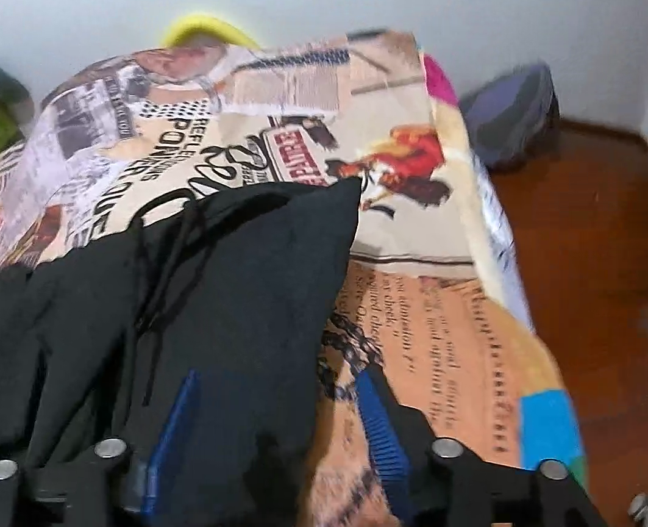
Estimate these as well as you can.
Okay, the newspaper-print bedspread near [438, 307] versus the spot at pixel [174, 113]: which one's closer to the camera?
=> the newspaper-print bedspread near [438, 307]
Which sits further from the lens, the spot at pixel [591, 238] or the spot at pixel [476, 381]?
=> the spot at pixel [591, 238]
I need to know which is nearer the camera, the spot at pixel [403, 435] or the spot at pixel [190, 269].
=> the spot at pixel [403, 435]
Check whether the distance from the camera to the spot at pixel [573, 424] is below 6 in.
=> no
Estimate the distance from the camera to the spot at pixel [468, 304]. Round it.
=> 11 in
